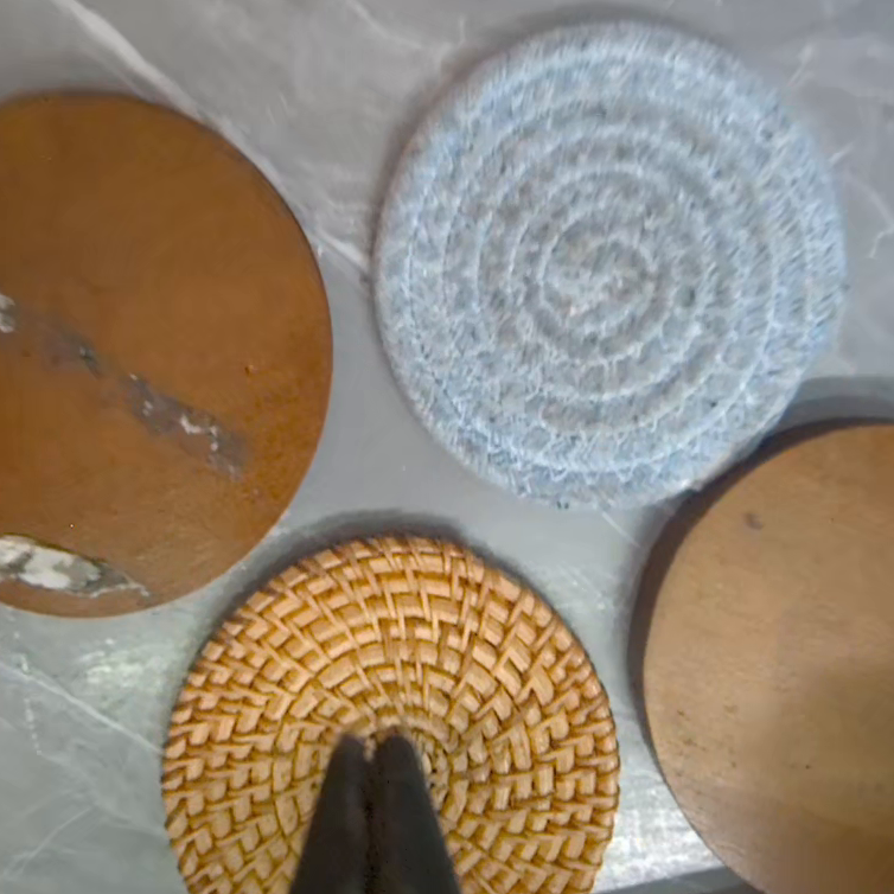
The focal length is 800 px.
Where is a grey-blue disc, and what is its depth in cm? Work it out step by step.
Pixel: (607, 267)
Edges: (412, 410), (795, 115)
Apparent size = √((795 - 412)² + (410 - 115)²) = 483 px
Real size ≈ 10.8 cm
Depth = focal length · real size / apparent size = 800 · 10.8 / 483 = 17.9 cm
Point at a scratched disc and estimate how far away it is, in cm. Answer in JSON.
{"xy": [83, 352], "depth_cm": 17.6}
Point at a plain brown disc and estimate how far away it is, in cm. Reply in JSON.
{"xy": [877, 672], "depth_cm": 18.2}
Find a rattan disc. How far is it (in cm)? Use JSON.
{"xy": [506, 666], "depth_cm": 18.6}
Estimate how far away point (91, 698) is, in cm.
19.1
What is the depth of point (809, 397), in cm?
19.0
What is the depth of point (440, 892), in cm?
6.9
